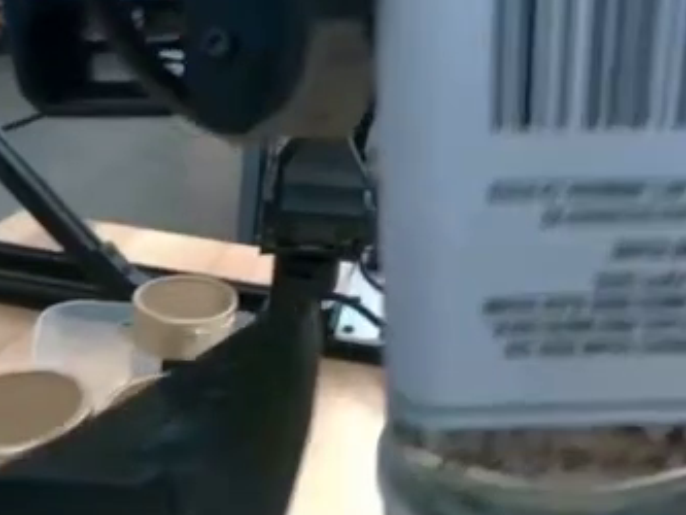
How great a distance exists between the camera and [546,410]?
69 millimetres

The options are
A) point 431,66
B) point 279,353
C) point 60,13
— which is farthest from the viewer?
point 60,13

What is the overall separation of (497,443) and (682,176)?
1.32 inches

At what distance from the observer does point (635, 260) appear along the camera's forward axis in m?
0.062

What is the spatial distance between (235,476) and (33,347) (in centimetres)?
51.8

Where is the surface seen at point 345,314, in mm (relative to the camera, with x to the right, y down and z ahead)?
(4, 51, 620)

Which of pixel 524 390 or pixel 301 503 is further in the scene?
pixel 301 503

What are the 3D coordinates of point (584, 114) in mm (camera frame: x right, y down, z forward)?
(22, -13, 58)

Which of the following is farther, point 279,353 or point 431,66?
point 279,353

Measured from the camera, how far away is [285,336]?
0.094 metres

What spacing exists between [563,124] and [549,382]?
26 millimetres

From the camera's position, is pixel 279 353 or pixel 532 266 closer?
pixel 532 266

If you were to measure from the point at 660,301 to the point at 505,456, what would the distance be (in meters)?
0.023

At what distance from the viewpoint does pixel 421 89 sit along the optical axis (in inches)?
2.37

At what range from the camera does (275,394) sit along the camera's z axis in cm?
9.0

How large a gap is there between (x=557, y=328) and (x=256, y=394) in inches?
1.48

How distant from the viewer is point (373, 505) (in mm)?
439

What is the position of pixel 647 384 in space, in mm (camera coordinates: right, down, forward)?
(32, 13, 67)

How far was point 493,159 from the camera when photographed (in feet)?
0.200

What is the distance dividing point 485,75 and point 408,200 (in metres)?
0.014

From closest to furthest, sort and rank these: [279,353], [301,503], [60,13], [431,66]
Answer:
[431,66] < [279,353] < [60,13] < [301,503]

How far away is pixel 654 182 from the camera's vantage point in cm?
5.9

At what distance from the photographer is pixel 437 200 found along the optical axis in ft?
0.206
